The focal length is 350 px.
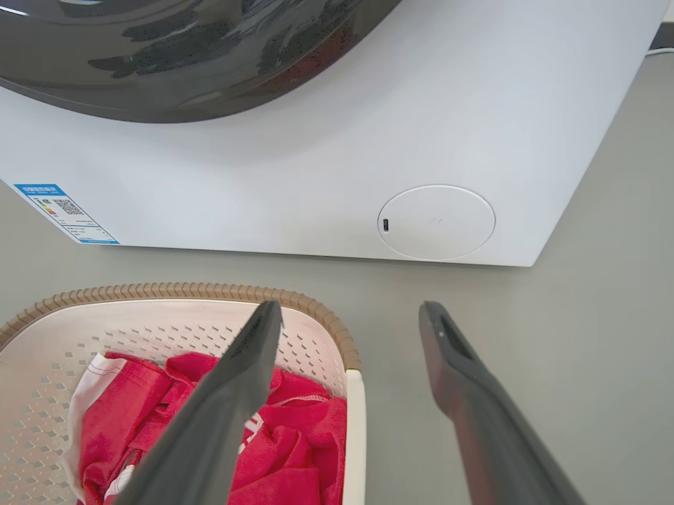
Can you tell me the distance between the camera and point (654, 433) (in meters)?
0.236

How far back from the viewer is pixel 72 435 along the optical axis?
0.838 feet

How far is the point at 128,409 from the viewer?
10.56 inches

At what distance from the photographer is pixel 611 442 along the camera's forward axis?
0.239 m

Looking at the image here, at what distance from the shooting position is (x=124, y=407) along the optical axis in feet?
0.883

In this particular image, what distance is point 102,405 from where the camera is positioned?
0.883 feet

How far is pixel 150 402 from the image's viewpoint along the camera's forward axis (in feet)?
0.900

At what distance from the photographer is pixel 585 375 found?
27.0 centimetres

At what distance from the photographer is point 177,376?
28.4cm
